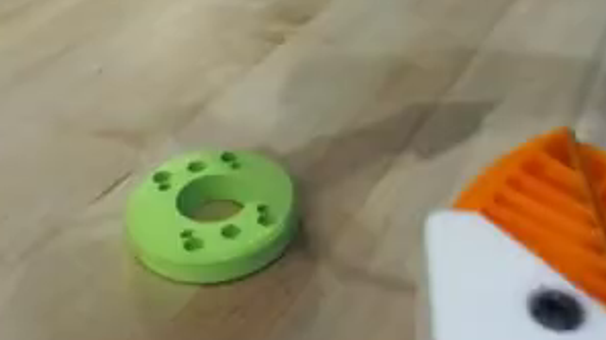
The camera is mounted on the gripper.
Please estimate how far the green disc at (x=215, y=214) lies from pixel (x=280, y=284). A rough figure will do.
About 0.06 metres
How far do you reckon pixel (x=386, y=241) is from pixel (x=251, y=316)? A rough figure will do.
About 0.08 metres
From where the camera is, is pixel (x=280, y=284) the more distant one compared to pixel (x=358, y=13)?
No
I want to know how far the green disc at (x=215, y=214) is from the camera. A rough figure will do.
About 0.42 metres
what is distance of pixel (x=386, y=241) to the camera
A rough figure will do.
About 0.40 metres
